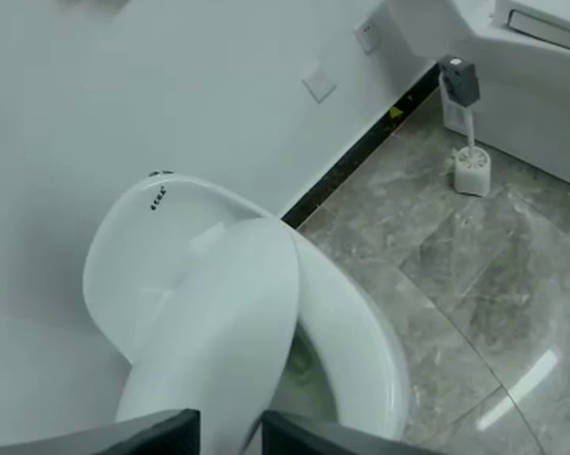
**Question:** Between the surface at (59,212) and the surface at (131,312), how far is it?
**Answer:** Around 41.9 centimetres.

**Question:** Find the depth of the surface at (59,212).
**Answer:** About 52.6 centimetres.

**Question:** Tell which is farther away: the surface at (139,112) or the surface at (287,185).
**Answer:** That would be the surface at (287,185).

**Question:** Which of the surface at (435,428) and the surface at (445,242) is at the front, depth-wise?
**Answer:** Going with the surface at (435,428).

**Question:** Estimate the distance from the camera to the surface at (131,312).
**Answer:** It's 42.0 centimetres away.

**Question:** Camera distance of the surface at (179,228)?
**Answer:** It's roughly 45.0 centimetres from the lens.

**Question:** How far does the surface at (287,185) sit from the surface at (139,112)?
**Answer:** My estimate is 52.3 centimetres.

